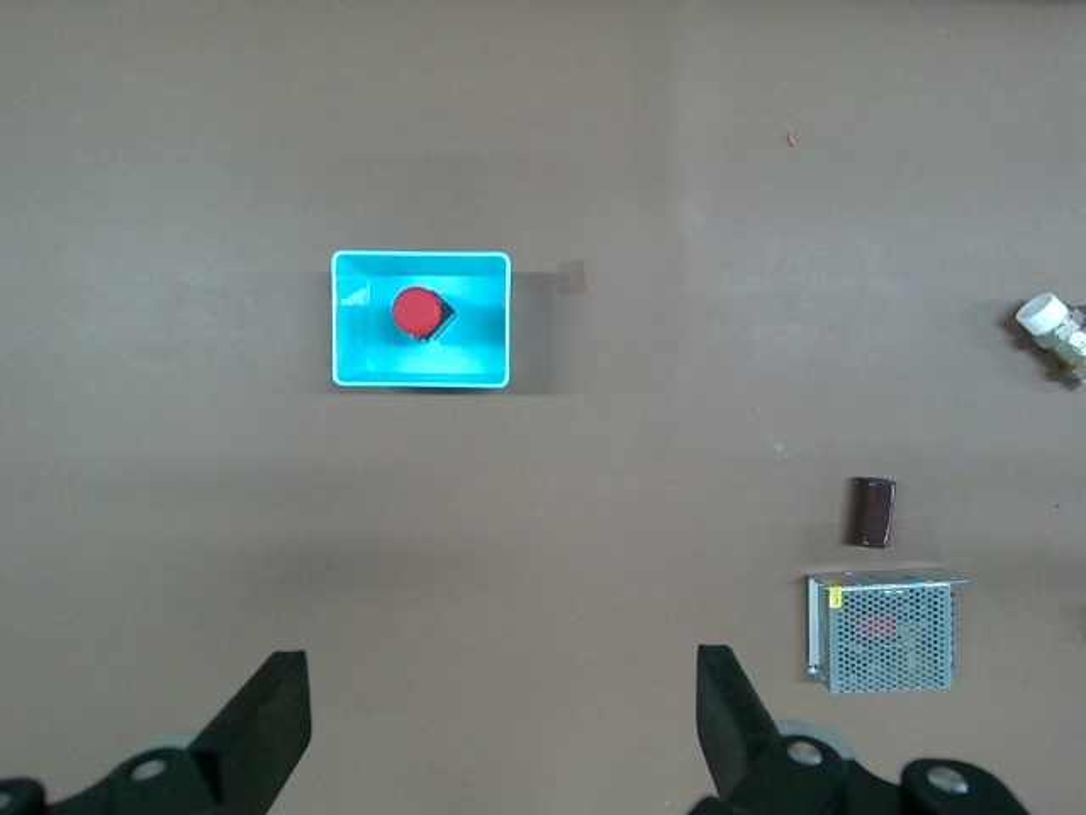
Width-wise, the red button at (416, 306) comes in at 4 cm.
